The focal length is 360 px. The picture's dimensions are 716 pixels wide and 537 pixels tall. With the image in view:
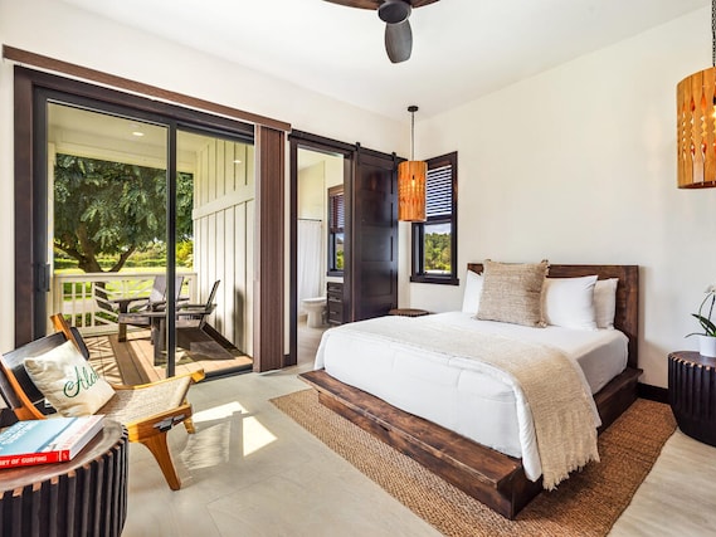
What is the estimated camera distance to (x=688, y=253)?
2.78 metres

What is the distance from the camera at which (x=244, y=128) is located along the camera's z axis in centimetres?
355

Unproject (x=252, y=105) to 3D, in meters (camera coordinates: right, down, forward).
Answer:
(-1.04, -1.62, 3.58)

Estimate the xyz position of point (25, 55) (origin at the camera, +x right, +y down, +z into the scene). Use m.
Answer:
(-2.26, -1.45, 2.47)

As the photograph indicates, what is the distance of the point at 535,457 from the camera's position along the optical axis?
158cm

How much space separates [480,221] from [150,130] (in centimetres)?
359

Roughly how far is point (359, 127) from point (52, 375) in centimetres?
385

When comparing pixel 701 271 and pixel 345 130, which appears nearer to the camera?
pixel 701 271

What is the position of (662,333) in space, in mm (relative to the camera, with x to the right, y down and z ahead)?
(2487, 534, 2933)

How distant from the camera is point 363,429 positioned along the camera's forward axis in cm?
242

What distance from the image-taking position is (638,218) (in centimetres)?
305

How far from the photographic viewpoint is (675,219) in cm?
284

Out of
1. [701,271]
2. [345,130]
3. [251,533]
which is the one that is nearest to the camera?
[251,533]

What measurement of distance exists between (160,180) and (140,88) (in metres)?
0.85

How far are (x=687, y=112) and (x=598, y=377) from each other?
5.95 feet

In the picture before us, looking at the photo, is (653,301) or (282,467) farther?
(653,301)

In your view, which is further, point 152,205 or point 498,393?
point 152,205

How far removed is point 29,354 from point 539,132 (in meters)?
4.38

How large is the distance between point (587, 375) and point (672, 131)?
2.11 metres

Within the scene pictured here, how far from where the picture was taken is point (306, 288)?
6.86m

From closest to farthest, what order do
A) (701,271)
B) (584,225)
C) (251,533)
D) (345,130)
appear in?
(251,533)
(701,271)
(584,225)
(345,130)

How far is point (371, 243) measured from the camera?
15.4 ft

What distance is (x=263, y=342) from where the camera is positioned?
365 cm
